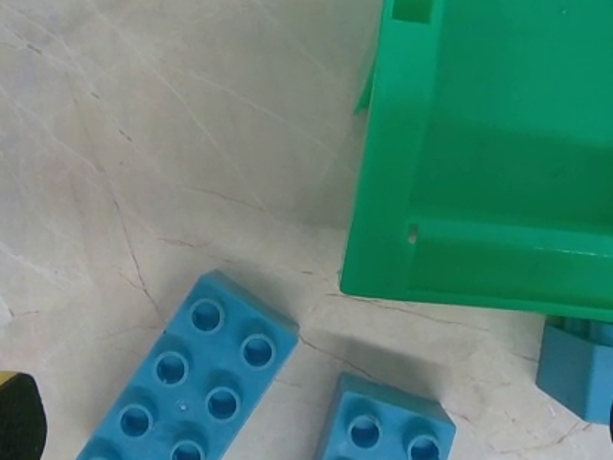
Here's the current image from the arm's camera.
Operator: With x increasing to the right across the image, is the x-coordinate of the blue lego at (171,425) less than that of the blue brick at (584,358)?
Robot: yes
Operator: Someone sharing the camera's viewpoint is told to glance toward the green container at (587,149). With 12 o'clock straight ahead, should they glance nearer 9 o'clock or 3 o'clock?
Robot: 3 o'clock
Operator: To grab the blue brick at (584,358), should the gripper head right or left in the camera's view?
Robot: right
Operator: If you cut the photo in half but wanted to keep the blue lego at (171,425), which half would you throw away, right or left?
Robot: right
